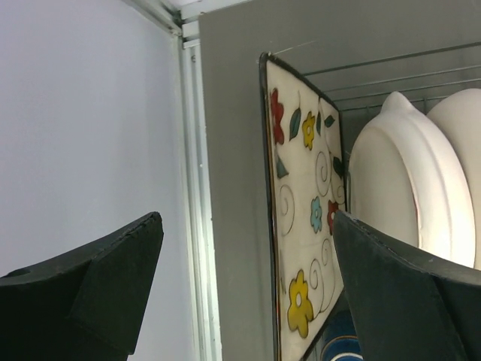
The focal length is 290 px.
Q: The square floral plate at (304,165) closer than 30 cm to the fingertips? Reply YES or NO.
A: YES
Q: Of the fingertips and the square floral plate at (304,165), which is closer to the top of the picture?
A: the square floral plate at (304,165)
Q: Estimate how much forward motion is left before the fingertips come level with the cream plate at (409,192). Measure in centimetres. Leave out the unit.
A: 5
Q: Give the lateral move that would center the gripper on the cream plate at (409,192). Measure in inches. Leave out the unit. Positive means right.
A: 5
